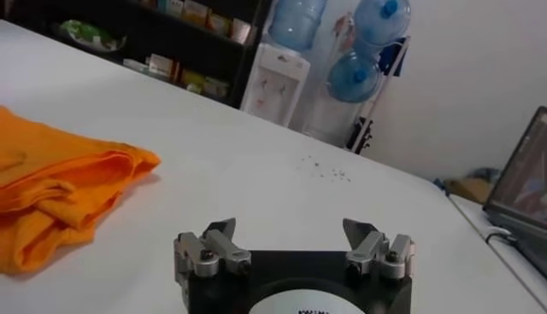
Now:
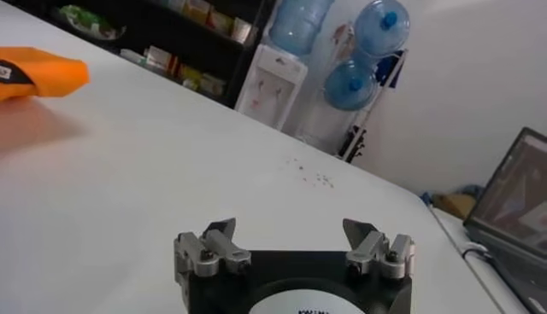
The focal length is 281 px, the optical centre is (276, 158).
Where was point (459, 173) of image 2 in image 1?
[470, 157]
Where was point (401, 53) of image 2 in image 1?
[403, 40]
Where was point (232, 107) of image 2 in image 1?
[237, 107]
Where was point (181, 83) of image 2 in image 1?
[184, 87]
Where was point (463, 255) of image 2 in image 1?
[487, 240]
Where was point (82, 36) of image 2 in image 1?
[84, 49]
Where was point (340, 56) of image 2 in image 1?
[342, 49]
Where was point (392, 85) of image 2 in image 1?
[396, 74]
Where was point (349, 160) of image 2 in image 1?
[357, 152]
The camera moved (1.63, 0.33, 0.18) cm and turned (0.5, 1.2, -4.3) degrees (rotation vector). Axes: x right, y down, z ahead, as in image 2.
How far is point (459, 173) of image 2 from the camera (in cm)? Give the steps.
Match in image 1: (470, 157)
Lens distortion: small
With the camera's turn undone = (470, 157) rotated by (-0.5, -1.2, 4.3) degrees = (461, 174)
Disparity in x = 461 − 459 = 2 px, too small to triangulate
Estimated depth ≈ 205.3 cm
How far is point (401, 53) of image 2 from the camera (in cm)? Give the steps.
Match in image 1: (403, 40)
Lens distortion: small
With the camera's turn undone = (403, 40) rotated by (-0.5, -1.2, 4.3) degrees = (404, 53)
Disparity in x = 404 − 401 = 3 px, too small to triangulate
Estimated depth ≈ 144.7 cm
